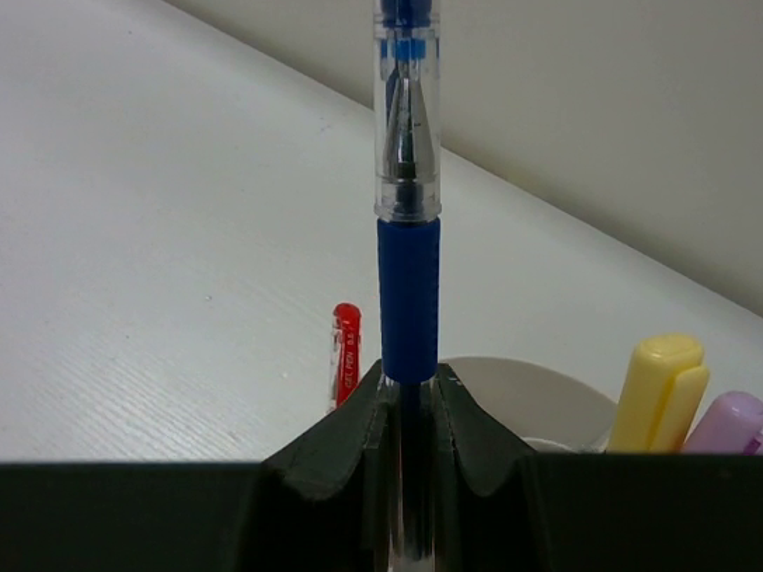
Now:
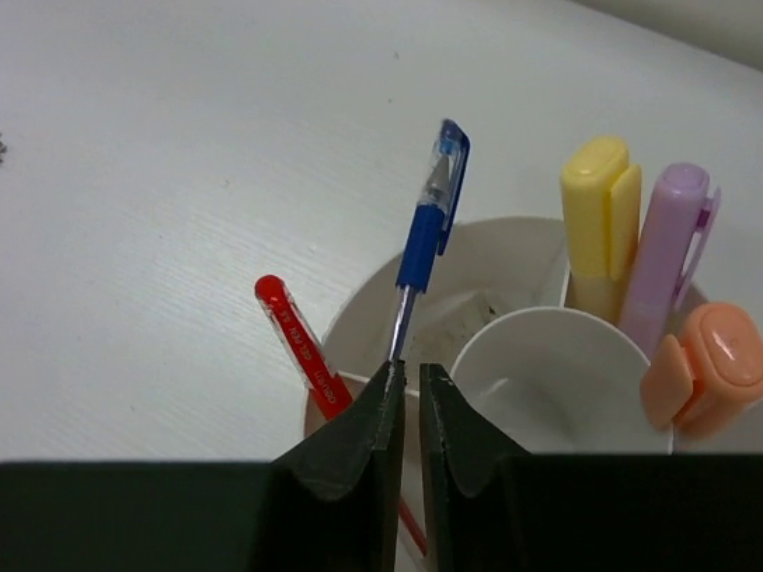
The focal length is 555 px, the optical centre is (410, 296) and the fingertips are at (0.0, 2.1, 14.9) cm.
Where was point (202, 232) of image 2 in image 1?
[172, 340]
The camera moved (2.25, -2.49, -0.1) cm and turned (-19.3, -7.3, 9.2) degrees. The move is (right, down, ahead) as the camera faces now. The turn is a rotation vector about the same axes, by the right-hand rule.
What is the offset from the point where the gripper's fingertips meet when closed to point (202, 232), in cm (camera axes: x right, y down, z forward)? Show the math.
Match in image 1: (172, 340)
Lens distortion: small
With the camera's turn undone = (172, 340) rotated by (19.3, 7.3, -9.2) degrees = (243, 184)
Parallax in y = 184 - 232 = -48 px
Pixels from centre = 184 - 296 = -112 px
Depth = (focal length × move down - pixels from centre × move ahead) / parallax = (555 × (-2.49) - (-112) × (-0.1)) / (-48) = (-1381.95 - 11.2) / (-48) = -1393.15 / (-48) = 29.0 cm
Right of the camera = (x - centre x) × depth / focal length = (202 - 410) × 29.0 / 555 = -10.9 cm
Down from the camera = (y - centre y) × depth / focal length = (232 - 296) × 29.0 / 555 = -3.3 cm
Offset = (right, down, depth) - fingertips = (-10.9, -3.3, 29.0) - (0.0, 2.1, 14.9) = (-10.9, -5.4, 14.1) cm
If I closed now, would that point be between the fingertips? no
